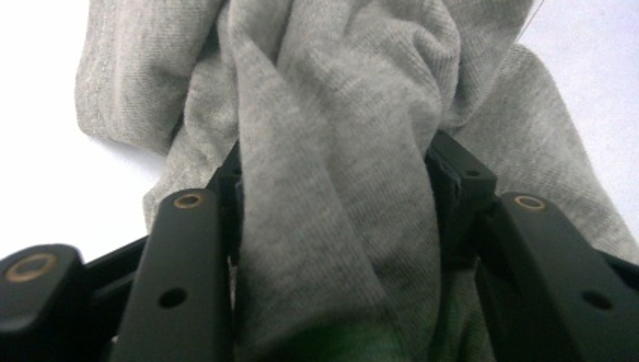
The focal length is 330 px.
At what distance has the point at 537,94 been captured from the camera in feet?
0.369

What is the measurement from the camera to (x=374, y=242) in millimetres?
77

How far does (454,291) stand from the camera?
8.8cm

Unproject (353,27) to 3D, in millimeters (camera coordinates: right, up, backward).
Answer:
(9, 42, -89)

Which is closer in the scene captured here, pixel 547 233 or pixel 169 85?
pixel 547 233

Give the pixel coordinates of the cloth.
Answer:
[339,189]

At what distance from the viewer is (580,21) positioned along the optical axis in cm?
13.8

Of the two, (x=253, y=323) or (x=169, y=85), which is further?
(x=169, y=85)

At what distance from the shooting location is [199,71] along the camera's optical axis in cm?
9.6

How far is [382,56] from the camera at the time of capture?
0.087 metres

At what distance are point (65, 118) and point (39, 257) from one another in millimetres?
89

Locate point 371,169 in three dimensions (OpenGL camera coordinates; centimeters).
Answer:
(1.2, 0.3, -7.7)

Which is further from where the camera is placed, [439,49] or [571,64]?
[571,64]

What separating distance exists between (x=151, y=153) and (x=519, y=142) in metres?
0.135

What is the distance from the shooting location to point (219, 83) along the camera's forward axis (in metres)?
0.097

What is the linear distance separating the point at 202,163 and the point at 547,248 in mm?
96

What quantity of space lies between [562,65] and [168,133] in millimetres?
160

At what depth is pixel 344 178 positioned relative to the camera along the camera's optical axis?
3.04 inches
